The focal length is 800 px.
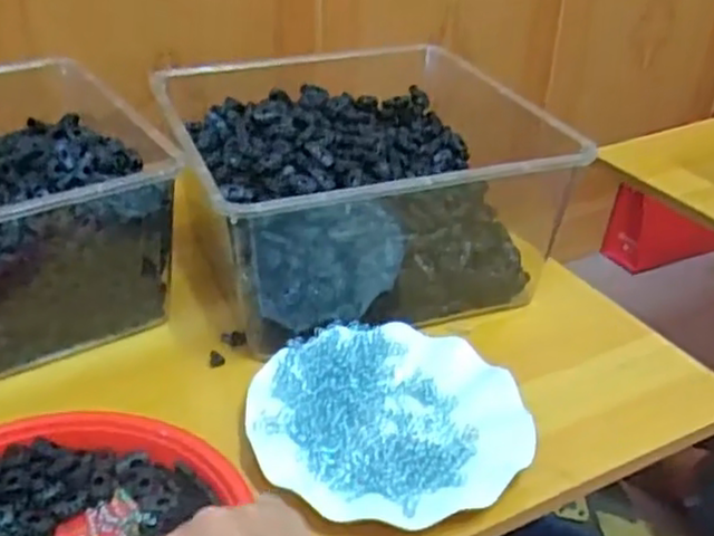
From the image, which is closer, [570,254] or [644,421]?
[644,421]

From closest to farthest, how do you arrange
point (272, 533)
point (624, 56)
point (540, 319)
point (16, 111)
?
point (272, 533), point (540, 319), point (16, 111), point (624, 56)

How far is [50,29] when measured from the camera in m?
1.007

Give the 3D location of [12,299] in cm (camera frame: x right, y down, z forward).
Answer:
(-24.6, 2.3, 57.1)

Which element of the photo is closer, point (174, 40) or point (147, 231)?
point (147, 231)

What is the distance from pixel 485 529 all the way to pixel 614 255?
131.6cm

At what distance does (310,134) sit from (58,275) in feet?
0.788

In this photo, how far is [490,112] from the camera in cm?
122.1

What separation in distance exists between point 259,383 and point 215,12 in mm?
711

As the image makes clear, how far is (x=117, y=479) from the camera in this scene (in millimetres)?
501

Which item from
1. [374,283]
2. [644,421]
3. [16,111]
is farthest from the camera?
[16,111]

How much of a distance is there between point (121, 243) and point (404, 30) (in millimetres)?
757

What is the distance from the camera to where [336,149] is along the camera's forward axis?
68.5 centimetres

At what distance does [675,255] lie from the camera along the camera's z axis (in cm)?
163.8

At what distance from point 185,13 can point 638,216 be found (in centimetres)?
101.1

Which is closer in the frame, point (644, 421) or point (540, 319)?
point (644, 421)

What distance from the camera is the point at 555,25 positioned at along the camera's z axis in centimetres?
135.2

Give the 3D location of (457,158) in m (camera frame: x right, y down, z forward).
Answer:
(0.098, -0.106, 0.779)

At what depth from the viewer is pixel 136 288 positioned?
24.51 inches

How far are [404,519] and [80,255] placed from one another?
0.969 feet

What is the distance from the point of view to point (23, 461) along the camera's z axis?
499 millimetres

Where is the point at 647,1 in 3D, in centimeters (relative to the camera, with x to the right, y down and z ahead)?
(55.7, -51.0, 155.0)

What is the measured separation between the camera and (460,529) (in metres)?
0.480
